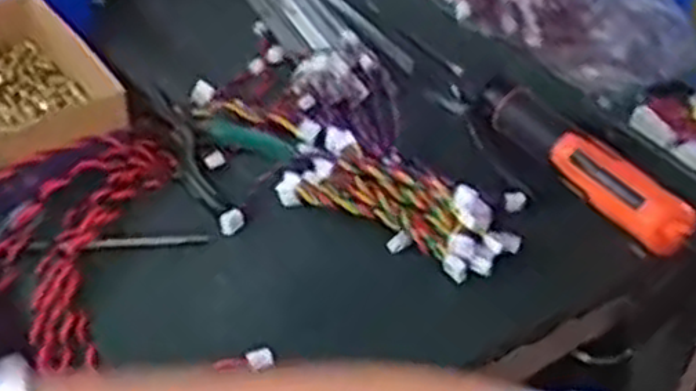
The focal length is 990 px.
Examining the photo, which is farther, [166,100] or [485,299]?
[166,100]

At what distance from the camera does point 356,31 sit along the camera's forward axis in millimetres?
863

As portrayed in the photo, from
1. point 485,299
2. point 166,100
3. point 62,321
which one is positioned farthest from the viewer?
point 166,100

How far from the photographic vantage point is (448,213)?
68.2 cm

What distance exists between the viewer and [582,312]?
0.673 metres

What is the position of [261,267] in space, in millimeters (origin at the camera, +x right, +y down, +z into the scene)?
(-58, 48, 663)

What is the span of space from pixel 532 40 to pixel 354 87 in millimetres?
210

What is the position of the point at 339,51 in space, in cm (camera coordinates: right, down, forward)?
(-0.7, -12.3, 84.9)

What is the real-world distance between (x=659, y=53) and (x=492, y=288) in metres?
0.379

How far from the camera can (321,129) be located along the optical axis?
0.775 meters

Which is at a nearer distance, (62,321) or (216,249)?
(62,321)

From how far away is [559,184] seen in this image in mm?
723

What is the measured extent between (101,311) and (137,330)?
0.086ft

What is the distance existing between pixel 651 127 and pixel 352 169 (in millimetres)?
311

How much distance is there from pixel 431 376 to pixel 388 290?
0.874 feet

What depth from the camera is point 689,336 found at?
807 mm

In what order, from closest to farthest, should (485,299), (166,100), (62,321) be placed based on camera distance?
(62,321)
(485,299)
(166,100)

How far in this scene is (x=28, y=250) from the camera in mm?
649

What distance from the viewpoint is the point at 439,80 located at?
2.714ft

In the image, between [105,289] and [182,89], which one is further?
[182,89]

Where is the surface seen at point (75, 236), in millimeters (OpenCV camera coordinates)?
(-179, 27, 656)

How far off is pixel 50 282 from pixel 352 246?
19.5cm

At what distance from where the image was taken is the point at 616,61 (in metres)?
0.934
